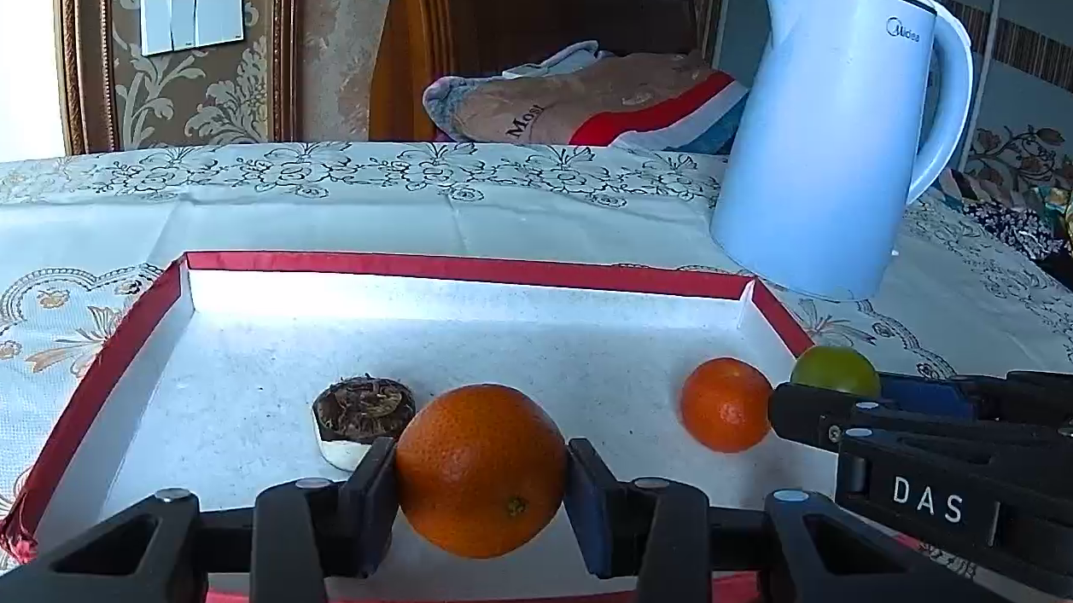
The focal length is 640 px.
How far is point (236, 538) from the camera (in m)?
0.092
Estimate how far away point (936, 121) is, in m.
0.416
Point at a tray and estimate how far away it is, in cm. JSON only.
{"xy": [454, 271], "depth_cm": 32.6}
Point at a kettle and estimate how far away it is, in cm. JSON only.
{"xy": [842, 133], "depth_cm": 37.3}
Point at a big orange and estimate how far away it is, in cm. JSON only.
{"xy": [480, 470], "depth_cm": 12.9}
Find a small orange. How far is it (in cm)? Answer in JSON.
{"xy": [726, 405], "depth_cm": 25.1}
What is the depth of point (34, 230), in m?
0.382
